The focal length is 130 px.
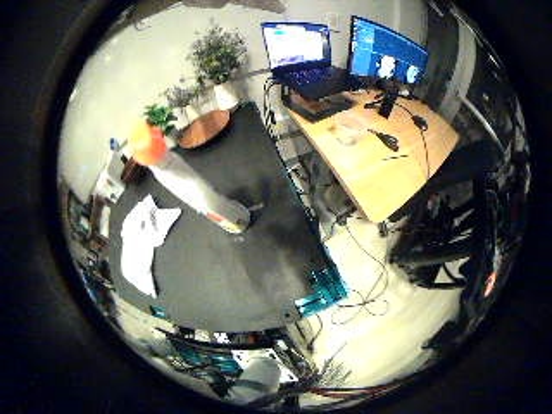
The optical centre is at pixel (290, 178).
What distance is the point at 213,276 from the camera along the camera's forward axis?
0.703ft

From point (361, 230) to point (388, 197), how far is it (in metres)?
0.836

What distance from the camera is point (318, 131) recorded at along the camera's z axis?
473 mm

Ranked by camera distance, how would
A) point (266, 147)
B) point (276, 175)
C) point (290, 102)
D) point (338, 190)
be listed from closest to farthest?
point (276, 175) < point (266, 147) < point (290, 102) < point (338, 190)

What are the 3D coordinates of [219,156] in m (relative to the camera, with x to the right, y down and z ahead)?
(-0.261, -0.066, 0.419)

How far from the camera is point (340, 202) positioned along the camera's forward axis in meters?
1.138

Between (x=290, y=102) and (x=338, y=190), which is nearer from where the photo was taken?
(x=290, y=102)

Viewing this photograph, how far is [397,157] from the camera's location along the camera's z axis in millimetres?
390

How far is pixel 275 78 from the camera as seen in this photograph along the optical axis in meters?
0.441

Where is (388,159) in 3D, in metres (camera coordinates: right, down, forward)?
(0.333, -0.053, 0.388)

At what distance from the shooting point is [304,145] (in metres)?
1.132

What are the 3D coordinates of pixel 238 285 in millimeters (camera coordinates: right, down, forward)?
(-117, 238, 209)

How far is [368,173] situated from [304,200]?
850 millimetres

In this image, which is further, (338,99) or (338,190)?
(338,190)

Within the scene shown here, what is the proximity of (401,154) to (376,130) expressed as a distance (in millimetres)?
148

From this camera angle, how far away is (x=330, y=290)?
0.671 feet

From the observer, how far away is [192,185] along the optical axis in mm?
135

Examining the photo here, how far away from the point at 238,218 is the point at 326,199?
1033 mm

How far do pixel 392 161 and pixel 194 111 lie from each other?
0.895 meters

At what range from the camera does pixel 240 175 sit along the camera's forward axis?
369mm

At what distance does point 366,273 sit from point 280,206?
3.442 feet

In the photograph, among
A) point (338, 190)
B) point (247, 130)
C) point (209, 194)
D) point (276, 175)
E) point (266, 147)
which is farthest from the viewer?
point (338, 190)
